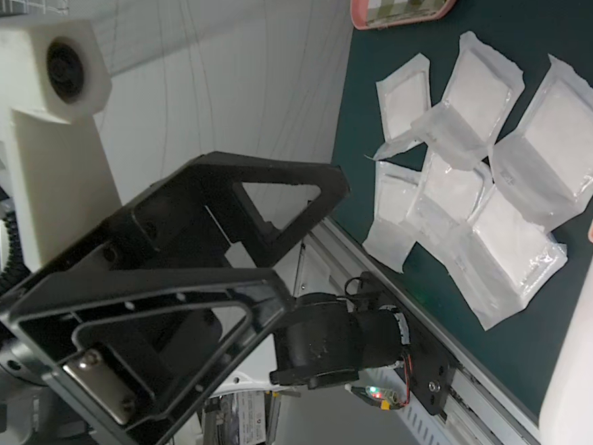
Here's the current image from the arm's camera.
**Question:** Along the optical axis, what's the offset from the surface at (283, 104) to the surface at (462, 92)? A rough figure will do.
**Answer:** Approx. -248 millimetres.

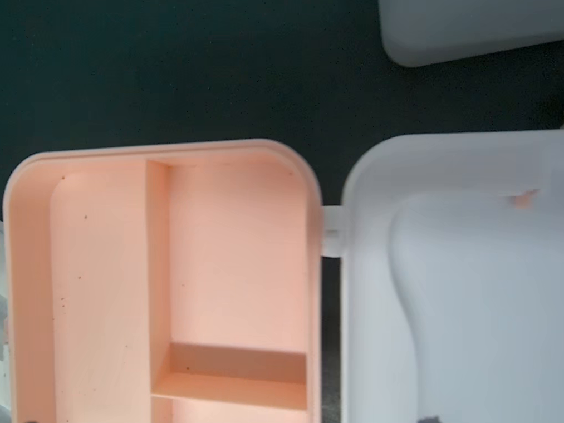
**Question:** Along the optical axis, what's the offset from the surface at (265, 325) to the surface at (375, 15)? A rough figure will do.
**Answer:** Approx. 103 millimetres.

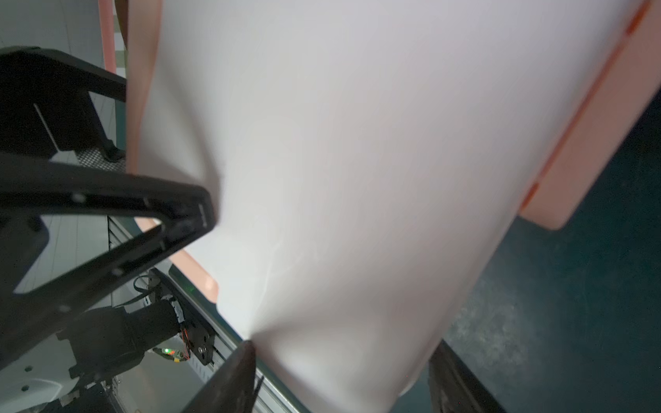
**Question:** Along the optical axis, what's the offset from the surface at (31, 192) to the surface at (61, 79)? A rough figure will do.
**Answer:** Approx. 52 millimetres.

